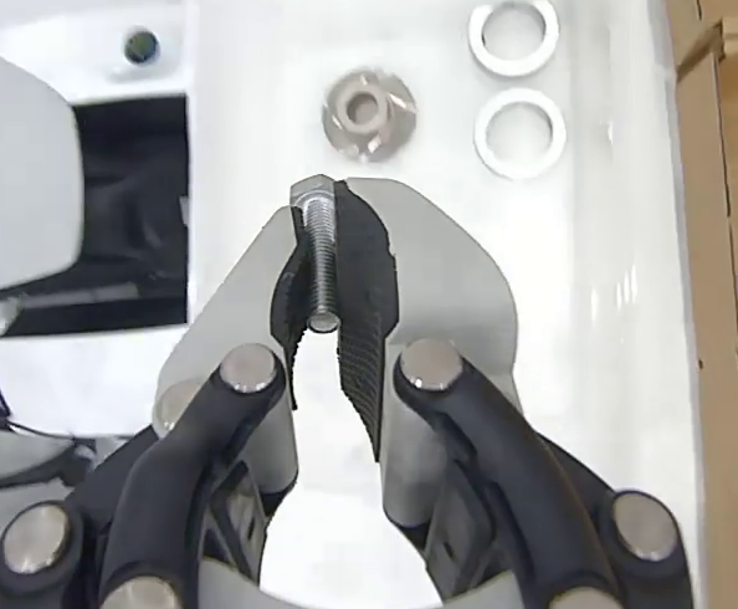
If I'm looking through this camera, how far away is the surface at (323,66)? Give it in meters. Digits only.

0.357

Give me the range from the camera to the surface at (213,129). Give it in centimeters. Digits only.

37.9

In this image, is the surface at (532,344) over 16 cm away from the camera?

Yes.

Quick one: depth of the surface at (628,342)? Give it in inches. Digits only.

13.1

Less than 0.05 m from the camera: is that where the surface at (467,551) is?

No.

